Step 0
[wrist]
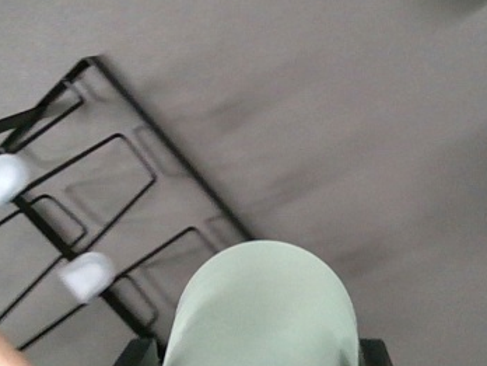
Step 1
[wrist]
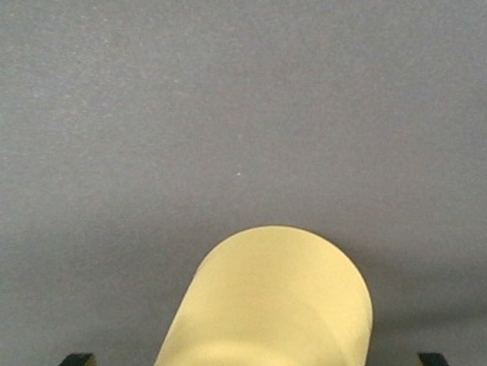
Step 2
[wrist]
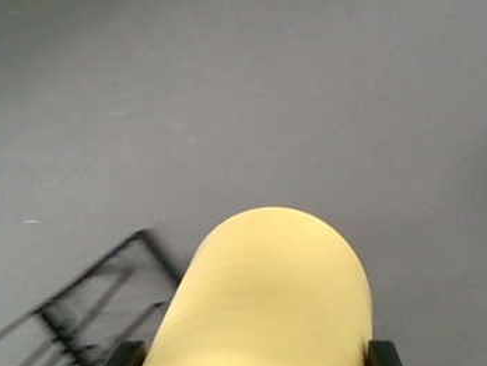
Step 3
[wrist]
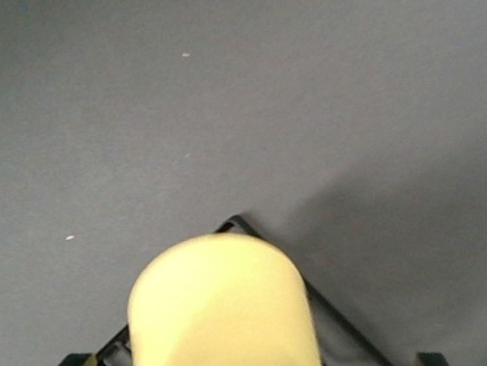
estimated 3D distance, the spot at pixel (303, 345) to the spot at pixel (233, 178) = 14 centimetres
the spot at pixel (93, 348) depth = 34 centimetres
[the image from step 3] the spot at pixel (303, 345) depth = 18 centimetres
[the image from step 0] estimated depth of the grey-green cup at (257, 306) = 16 centimetres
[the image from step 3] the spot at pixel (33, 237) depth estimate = 34 centimetres
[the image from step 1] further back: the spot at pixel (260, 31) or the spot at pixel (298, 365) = the spot at pixel (260, 31)
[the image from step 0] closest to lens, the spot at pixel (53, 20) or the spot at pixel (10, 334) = the spot at pixel (53, 20)
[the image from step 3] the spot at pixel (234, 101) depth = 30 centimetres
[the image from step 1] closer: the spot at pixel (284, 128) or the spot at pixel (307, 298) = the spot at pixel (307, 298)
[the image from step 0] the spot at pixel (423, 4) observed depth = 34 centimetres
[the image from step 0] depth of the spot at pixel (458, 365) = 42 centimetres
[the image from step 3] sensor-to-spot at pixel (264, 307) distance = 18 centimetres
